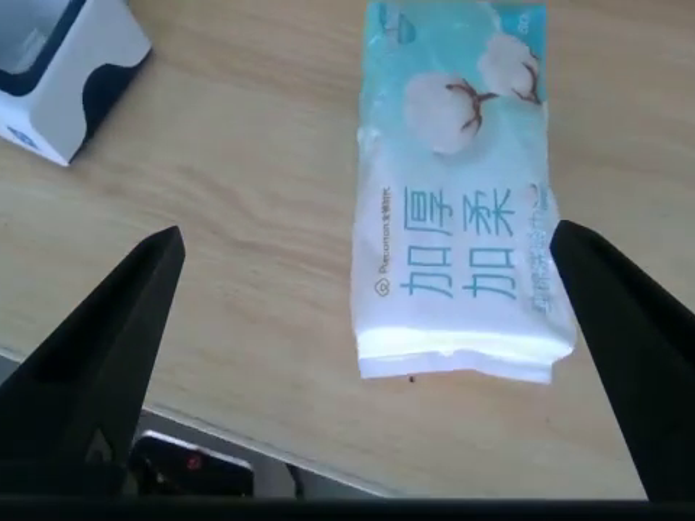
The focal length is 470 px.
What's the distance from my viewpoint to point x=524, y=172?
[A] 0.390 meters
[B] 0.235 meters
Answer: B
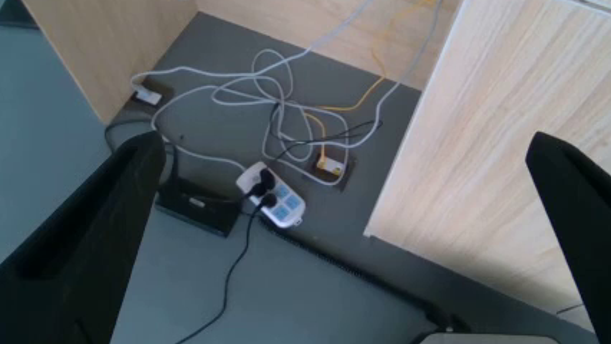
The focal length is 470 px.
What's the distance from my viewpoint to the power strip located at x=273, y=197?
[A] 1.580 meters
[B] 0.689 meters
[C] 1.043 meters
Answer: C
